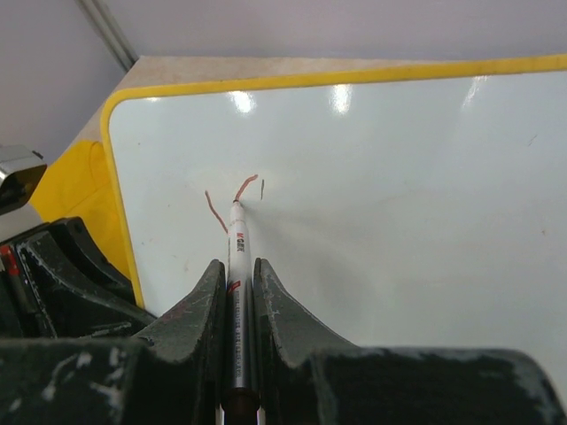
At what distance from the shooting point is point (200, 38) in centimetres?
66.1

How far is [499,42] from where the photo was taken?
49.5 cm

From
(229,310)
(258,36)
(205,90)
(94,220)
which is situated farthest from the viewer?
(258,36)

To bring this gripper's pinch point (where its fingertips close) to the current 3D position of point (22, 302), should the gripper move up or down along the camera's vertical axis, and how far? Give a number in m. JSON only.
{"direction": "down", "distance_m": 0.037}

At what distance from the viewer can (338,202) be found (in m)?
0.20

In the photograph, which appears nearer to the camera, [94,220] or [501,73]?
[501,73]

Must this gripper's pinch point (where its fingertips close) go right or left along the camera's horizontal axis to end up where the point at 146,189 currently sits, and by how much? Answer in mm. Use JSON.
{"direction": "left", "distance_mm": 67}

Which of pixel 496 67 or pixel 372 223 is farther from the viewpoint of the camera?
pixel 372 223

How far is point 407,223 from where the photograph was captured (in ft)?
0.65

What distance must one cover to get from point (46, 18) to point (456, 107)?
694mm

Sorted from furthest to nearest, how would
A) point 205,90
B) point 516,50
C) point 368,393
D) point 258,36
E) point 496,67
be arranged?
1. point 258,36
2. point 516,50
3. point 205,90
4. point 496,67
5. point 368,393

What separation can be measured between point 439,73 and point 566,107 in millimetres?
53

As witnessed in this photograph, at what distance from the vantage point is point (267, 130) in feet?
0.65

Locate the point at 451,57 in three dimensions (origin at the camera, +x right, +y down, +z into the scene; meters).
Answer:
(0.225, -0.210, 0.533)

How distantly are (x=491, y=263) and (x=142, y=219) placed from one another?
19.7cm

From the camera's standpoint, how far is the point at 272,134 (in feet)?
0.65

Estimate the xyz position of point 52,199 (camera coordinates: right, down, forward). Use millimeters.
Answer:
(-299, -17, 472)

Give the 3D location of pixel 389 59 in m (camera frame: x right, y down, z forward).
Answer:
(0.151, -0.220, 0.564)

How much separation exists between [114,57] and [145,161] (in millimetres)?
642

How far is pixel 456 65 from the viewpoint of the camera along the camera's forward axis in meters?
0.17

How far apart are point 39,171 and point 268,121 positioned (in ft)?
0.56

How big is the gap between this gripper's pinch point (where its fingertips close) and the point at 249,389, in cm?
6.5

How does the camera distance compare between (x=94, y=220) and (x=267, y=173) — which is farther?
(x=94, y=220)

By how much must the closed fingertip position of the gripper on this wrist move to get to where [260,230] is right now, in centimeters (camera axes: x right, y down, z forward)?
(0.3, -1.1, 6.8)

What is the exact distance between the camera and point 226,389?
87 millimetres

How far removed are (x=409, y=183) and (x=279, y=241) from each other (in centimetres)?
7.5

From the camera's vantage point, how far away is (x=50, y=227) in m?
0.26
